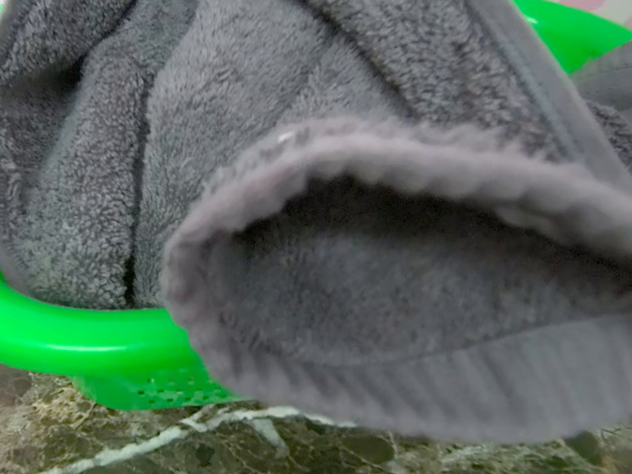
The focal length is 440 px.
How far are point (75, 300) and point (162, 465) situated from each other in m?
0.082

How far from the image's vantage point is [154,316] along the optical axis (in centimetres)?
9.9

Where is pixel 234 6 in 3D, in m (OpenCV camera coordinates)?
(-0.027, -0.067, 0.142)

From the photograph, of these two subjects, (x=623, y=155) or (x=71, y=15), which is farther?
(x=623, y=155)

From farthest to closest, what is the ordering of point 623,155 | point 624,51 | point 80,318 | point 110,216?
1. point 624,51
2. point 623,155
3. point 110,216
4. point 80,318

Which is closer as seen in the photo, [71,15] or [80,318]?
[80,318]

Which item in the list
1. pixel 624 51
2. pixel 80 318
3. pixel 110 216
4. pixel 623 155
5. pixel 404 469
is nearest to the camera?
pixel 80 318

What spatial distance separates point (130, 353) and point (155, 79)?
3.89 inches

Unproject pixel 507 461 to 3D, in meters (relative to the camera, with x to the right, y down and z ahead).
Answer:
(0.080, 0.093, 0.213)

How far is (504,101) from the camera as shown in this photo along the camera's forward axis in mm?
110

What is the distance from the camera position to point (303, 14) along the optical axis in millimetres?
138

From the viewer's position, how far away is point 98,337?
0.092 metres

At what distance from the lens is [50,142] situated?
0.147m

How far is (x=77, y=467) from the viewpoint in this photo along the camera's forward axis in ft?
0.504

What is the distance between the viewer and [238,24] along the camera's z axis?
0.141 m

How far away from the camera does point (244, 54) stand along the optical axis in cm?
13.9

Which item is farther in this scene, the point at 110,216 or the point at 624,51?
the point at 624,51

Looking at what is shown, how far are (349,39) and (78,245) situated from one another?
3.87 inches

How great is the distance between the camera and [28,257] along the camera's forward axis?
0.418ft

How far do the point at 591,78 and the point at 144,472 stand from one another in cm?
33.4

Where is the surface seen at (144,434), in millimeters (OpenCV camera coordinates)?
(-72, 79, 171)

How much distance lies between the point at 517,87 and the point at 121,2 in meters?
0.131

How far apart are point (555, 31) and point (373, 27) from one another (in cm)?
27.6
